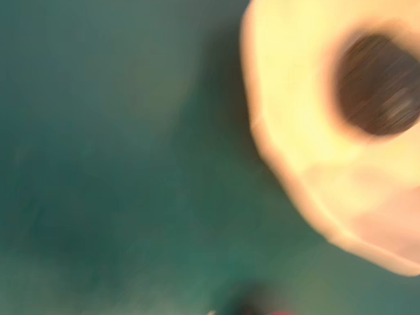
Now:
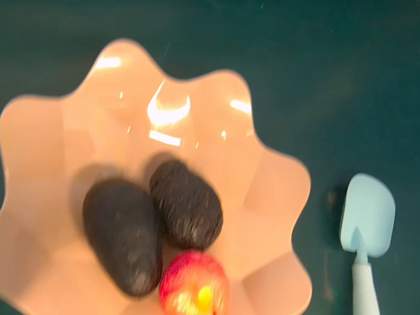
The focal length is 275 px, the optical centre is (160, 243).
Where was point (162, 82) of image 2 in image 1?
out of view
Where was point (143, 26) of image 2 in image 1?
out of view
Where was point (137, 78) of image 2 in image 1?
out of view
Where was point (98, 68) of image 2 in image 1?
out of view
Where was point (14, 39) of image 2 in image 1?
out of view
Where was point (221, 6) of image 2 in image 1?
out of view
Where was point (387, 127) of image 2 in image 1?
out of view
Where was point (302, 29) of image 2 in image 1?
out of view
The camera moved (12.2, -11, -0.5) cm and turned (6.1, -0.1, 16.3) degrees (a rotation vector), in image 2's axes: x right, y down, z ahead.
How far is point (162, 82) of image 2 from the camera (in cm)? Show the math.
In image 1: out of view, so can't triangulate
Depth by eye ≈ 22.2 cm
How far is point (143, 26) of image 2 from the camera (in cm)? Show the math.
In image 1: out of view, so can't triangulate
Depth by eye ≈ 28.4 cm
